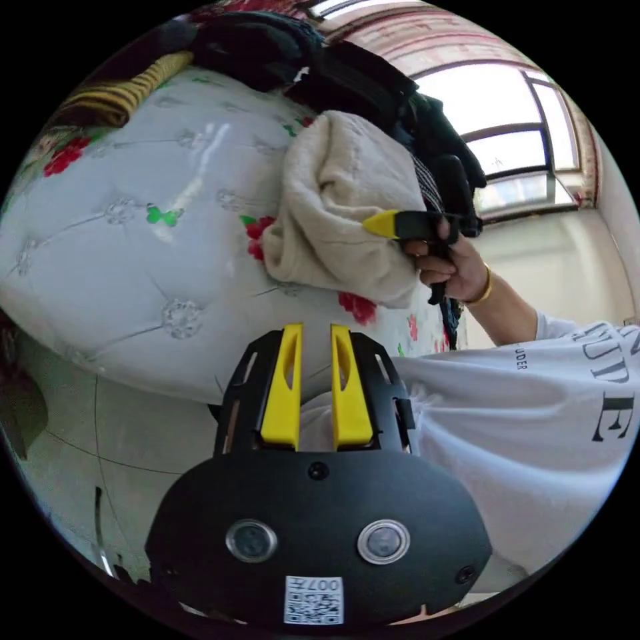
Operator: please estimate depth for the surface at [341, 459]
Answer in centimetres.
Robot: Estimated at 4.9 centimetres.
